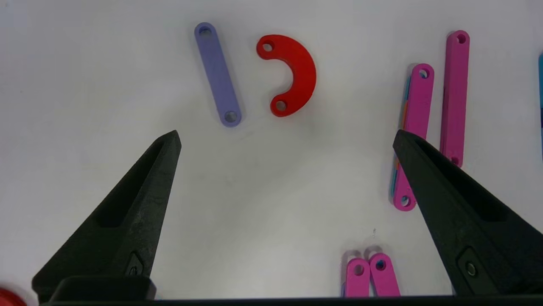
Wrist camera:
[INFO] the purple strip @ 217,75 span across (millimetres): 18
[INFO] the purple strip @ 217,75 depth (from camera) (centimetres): 22.1
